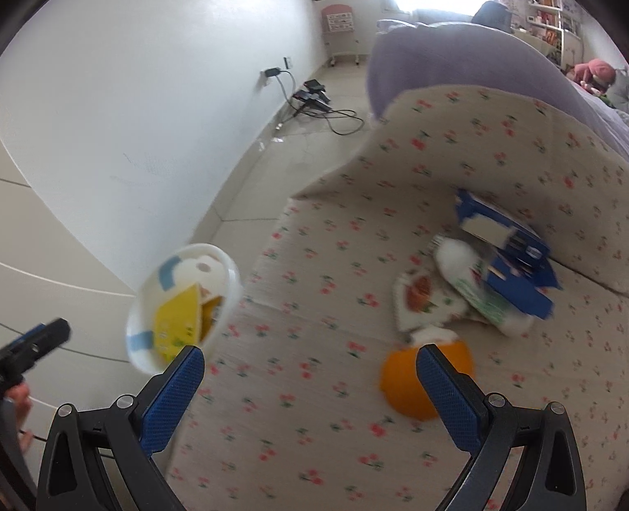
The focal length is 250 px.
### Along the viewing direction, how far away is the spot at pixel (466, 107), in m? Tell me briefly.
Estimated at 0.163 m.

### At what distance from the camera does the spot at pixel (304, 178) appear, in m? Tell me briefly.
The depth is 0.890 m.

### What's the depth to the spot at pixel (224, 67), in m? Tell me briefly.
That's 0.722 m.

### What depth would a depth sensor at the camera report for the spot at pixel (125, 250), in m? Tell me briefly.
That's 0.470 m.

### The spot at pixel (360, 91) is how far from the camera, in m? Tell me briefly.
I'd say 1.443 m.

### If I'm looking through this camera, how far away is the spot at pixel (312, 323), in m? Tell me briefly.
It's 0.215 m away.

